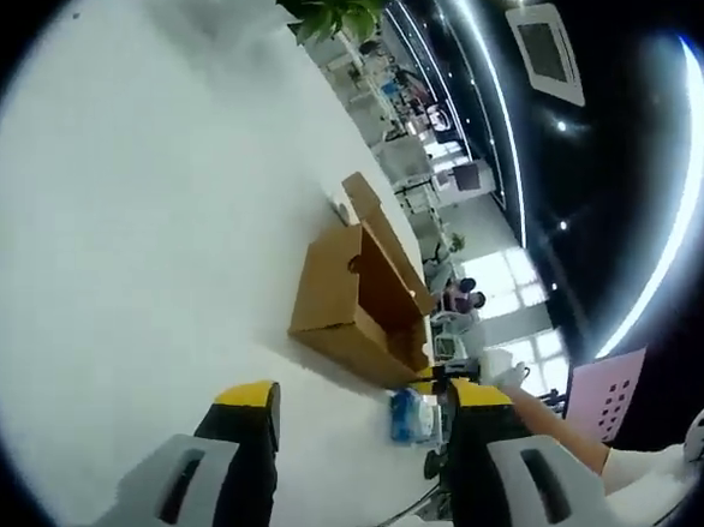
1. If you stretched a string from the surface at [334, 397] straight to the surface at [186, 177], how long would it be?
Close to 329 mm.
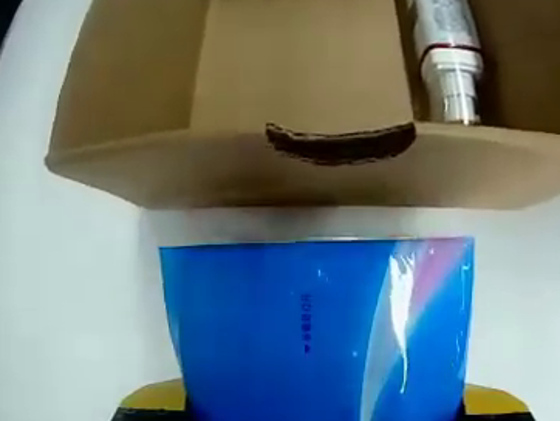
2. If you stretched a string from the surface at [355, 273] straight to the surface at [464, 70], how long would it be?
Close to 109 mm.
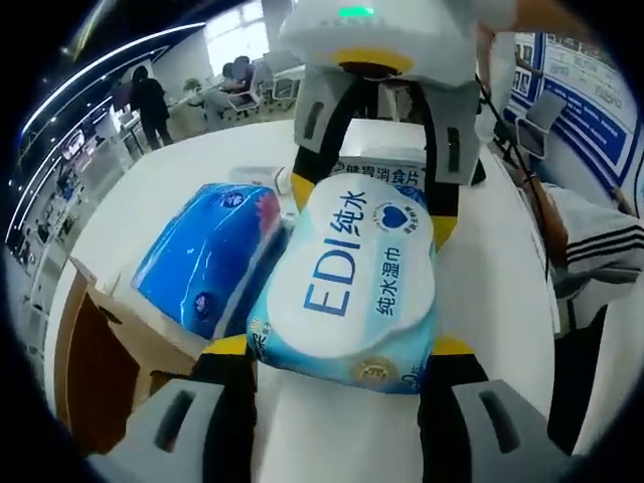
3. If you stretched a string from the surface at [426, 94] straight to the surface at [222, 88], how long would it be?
Close to 3044 mm.
